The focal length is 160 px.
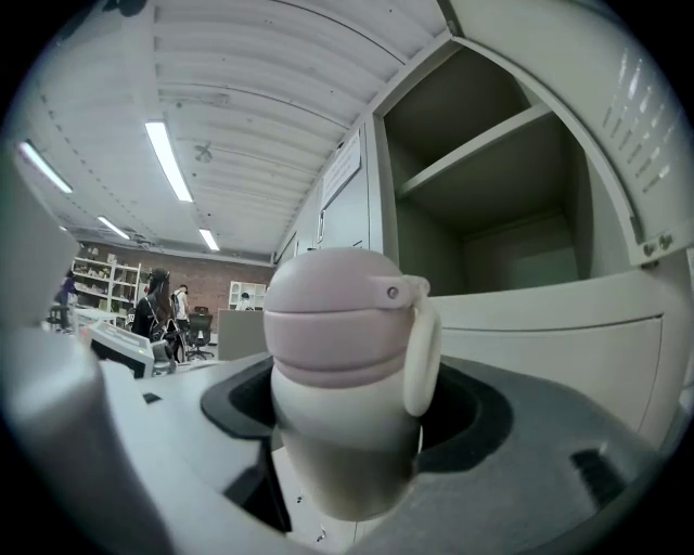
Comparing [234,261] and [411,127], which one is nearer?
[411,127]

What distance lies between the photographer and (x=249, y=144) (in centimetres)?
126.8

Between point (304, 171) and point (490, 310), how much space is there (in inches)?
85.62

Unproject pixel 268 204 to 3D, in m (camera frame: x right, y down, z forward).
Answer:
(-1.279, -1.125, 2.366)

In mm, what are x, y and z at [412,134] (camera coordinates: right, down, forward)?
(159, -341, 313)

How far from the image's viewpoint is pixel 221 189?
1.85 metres

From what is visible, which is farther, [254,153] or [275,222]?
[275,222]

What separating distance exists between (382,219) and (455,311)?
163 millimetres

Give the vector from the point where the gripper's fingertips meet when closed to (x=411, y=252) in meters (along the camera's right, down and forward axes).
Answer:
(0.125, -0.094, 0.184)

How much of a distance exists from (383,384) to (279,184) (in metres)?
2.44

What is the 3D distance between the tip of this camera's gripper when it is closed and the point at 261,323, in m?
0.33

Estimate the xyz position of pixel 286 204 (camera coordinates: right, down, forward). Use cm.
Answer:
(-97.6, -111.7, 241.1)

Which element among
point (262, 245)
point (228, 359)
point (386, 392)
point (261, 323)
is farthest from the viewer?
point (262, 245)

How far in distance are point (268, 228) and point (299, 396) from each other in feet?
11.95

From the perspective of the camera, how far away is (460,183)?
0.22 metres

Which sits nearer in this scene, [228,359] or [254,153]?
[228,359]

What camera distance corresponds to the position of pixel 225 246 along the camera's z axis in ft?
13.07

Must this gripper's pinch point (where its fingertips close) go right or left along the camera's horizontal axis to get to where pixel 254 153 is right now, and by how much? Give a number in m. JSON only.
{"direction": "left", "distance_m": 1.005}

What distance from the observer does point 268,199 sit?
2251 millimetres

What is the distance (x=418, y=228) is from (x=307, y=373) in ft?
1.07

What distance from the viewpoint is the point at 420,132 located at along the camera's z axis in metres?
0.30

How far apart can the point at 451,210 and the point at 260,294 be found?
512.1 centimetres

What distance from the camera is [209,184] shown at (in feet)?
5.64

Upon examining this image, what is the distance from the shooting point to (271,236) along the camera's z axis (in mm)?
3585

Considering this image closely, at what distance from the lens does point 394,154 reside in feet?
1.02

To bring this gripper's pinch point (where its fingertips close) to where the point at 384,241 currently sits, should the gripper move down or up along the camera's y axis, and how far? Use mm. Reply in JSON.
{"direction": "up", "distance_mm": 100}

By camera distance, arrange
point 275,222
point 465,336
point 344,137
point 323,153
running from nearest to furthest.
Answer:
1. point 465,336
2. point 344,137
3. point 323,153
4. point 275,222
